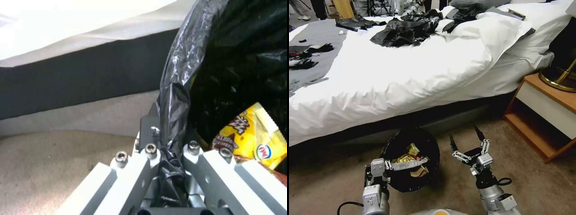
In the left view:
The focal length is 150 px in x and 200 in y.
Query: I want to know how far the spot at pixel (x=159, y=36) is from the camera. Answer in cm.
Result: It's about 25.5 centimetres away.
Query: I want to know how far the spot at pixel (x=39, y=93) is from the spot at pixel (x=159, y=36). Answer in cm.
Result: Close to 25.1 centimetres.
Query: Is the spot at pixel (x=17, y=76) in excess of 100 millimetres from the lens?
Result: Yes
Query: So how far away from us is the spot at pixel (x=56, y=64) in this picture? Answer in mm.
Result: Looks like 265 millimetres.
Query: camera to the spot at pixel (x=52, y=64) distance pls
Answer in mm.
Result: It's roughly 264 millimetres from the lens.
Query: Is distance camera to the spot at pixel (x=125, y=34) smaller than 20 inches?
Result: Yes
